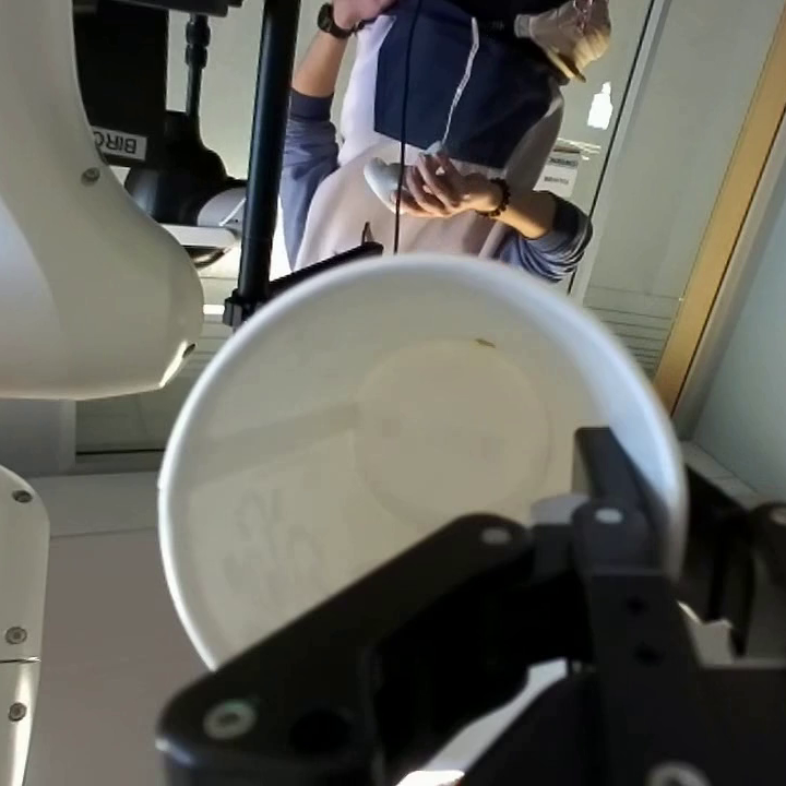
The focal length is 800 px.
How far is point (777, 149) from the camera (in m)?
3.588
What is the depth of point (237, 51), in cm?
204.9
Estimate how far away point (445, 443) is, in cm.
20.0
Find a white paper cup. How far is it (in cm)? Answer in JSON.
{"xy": [394, 400], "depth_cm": 19.6}
